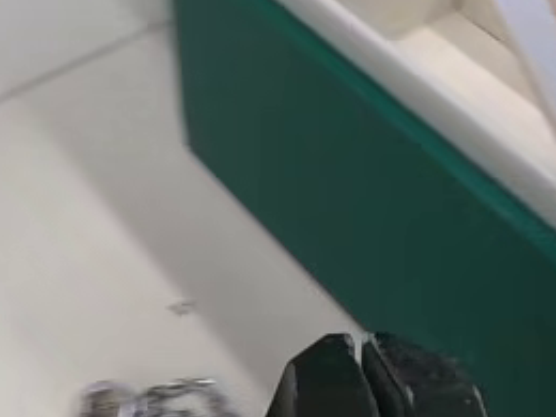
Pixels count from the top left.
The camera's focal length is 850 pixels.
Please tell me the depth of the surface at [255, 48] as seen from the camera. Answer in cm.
Close to 15.0 centimetres.
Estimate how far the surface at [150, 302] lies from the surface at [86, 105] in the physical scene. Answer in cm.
That's roughly 6.2 centimetres.
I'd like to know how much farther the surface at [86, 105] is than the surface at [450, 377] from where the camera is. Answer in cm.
13.0 centimetres behind.
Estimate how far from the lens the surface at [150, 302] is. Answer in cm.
17.2 centimetres or so.
